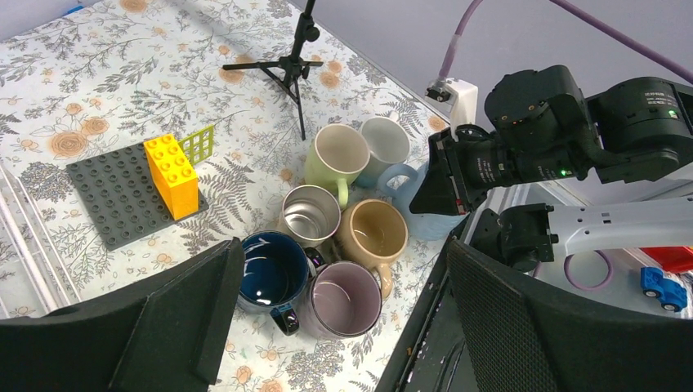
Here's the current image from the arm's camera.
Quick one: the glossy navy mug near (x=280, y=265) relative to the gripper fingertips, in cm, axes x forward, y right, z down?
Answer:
(32.1, -8.8, 7.0)
